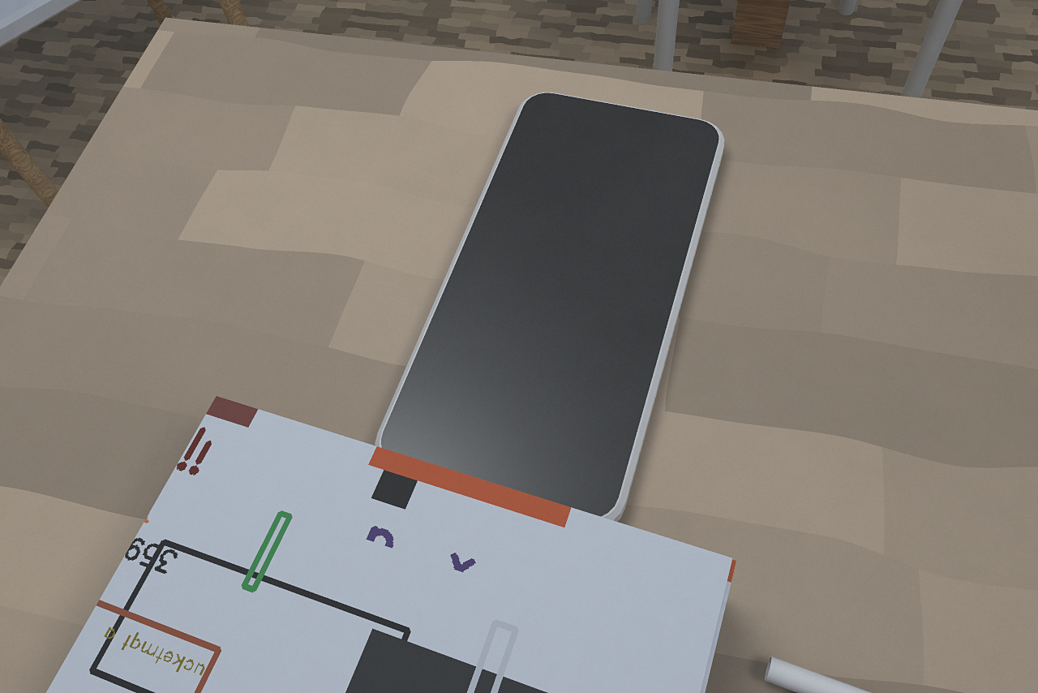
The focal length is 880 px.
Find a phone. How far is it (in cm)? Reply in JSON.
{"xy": [561, 303], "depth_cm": 26.1}
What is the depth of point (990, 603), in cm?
21.8
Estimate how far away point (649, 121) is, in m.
0.294
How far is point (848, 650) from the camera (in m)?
0.215
